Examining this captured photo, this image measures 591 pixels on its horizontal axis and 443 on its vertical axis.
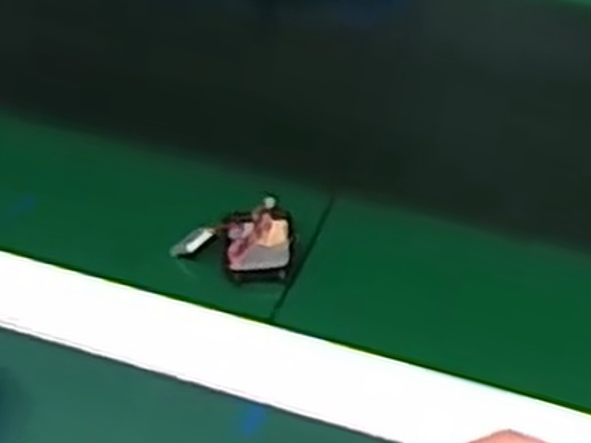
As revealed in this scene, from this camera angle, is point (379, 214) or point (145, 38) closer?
point (379, 214)

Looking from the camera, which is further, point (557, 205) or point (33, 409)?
point (557, 205)

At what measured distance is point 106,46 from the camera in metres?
1.219

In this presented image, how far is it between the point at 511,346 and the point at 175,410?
0.648 ft

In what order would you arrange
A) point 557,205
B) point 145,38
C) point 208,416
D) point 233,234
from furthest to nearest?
point 145,38, point 557,205, point 233,234, point 208,416

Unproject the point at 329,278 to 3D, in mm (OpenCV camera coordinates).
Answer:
(17, 29, 579)

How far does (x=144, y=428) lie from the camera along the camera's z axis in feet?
1.687

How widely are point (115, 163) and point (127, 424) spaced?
0.673 m

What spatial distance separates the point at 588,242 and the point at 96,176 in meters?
0.489

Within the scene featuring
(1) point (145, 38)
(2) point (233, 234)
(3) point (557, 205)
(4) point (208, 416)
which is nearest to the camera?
(4) point (208, 416)

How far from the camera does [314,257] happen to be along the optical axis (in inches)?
22.95

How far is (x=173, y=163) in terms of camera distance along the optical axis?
4.091ft

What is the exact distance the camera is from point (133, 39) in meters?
1.228

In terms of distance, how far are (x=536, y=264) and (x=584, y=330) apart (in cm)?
4.5

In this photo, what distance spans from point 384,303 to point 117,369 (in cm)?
14.8

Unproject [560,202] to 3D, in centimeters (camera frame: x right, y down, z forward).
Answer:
(25.6, -1.9, 106.8)

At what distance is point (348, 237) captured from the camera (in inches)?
23.43

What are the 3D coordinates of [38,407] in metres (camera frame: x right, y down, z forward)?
(-0.116, 0.084, 0.517)

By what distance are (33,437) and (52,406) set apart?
0.016 metres

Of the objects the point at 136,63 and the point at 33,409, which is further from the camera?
the point at 136,63

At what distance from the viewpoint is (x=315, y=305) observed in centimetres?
57.1

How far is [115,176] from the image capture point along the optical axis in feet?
3.757

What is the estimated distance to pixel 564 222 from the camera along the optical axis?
1.074 m
